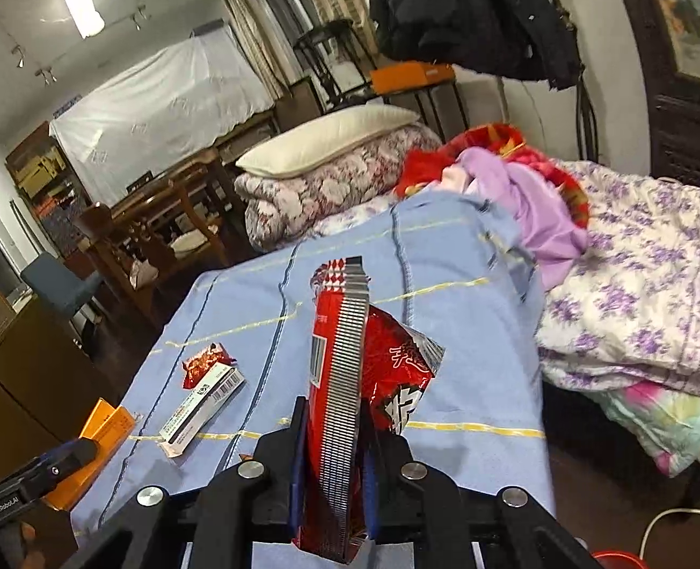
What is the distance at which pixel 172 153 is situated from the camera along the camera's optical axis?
2626mm

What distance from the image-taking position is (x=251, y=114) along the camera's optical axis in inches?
113.92

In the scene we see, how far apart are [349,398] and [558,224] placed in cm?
57.4

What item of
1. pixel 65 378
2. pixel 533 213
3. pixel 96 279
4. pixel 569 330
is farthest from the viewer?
pixel 96 279

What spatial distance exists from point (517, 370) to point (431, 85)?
136.2 centimetres

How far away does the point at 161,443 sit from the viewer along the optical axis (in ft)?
0.814

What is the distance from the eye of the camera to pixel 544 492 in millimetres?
141

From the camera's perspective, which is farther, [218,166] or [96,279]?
[96,279]

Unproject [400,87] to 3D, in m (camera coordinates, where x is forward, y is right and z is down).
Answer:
(1.292, 0.232, -0.894)

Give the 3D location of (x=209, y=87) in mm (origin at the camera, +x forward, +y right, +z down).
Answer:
(2604, -1316, -1971)

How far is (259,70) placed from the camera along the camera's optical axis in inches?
107.80

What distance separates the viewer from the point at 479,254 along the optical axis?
0.350 meters

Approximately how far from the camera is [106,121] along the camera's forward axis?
2.162 m

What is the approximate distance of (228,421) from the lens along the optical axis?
0.274 metres

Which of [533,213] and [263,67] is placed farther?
[263,67]

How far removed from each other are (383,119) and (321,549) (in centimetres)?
137.2

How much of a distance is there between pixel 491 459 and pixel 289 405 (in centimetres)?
16.8

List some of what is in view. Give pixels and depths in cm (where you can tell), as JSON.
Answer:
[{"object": "white box", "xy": [200, 415], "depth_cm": 27.4}, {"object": "red snack wrapper", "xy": [358, 383], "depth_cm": 8.6}, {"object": "bed", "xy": [439, 335]}]
